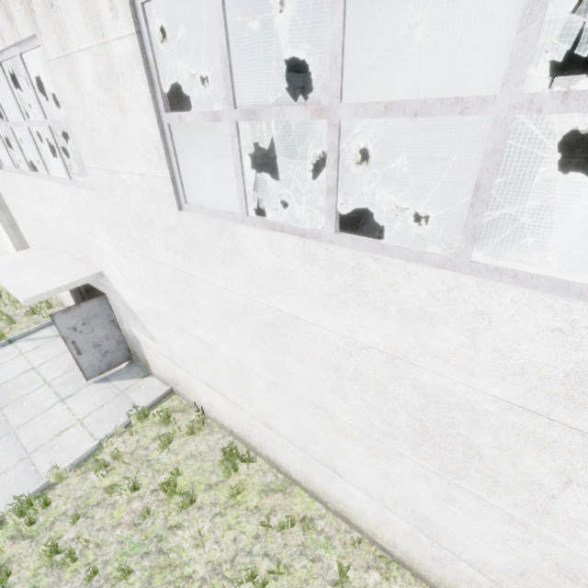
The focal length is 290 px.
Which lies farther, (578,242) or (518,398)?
(578,242)

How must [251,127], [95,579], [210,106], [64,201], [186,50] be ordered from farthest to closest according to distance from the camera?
[251,127], [210,106], [186,50], [64,201], [95,579]

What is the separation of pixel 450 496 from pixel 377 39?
15359mm

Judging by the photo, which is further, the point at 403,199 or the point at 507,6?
the point at 403,199

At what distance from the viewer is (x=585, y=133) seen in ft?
40.2

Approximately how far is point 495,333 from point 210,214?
3.15 m

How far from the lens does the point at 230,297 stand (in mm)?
4039

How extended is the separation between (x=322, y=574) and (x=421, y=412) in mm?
3528

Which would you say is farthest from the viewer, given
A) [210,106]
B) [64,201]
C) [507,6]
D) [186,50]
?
[210,106]

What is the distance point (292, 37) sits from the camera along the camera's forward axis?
11938 millimetres

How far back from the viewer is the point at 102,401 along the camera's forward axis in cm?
734

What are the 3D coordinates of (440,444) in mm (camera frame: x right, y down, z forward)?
(1469, 1506, 2947)

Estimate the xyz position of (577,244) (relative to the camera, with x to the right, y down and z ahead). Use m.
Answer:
(13.44, -2.33, 13.95)

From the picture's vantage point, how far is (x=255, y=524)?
5.02 metres

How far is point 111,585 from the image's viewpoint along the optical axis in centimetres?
441

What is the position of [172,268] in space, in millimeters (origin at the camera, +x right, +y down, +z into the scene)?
(-1933, -401, 4668)

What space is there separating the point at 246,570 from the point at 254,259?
14.5ft

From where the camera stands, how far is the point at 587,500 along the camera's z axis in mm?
2299

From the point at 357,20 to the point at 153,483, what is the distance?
14.7 metres

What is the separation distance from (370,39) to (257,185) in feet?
28.4

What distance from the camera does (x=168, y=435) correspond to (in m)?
6.17

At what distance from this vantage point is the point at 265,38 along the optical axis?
478 inches

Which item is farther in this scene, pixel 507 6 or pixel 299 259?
pixel 507 6
